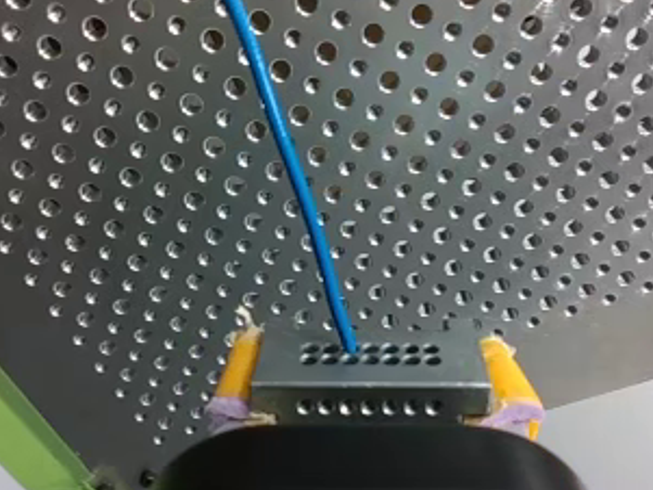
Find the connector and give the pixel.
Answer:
(369, 360)

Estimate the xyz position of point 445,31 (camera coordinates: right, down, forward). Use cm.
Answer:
(4.8, -8.6, 26.3)

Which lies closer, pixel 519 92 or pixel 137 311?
pixel 519 92

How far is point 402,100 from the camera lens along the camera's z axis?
0.276 m

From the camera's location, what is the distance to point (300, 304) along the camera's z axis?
331 mm

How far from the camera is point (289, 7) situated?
0.257 m

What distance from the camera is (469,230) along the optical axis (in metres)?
0.309

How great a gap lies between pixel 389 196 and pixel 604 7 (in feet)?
0.382

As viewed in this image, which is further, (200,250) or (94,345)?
(94,345)

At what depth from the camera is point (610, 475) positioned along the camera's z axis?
0.413 meters

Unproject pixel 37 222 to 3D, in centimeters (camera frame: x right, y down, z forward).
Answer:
(-13.0, -1.0, 30.5)

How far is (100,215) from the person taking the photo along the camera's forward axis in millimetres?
303

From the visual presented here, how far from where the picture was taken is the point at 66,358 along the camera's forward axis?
347 millimetres

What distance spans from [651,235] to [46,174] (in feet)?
0.924

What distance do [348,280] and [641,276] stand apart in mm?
149

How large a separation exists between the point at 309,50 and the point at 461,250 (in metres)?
0.119

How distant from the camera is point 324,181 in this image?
29.5 cm

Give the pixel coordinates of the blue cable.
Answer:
[296, 185]

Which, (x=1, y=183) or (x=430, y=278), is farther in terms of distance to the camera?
(x=430, y=278)
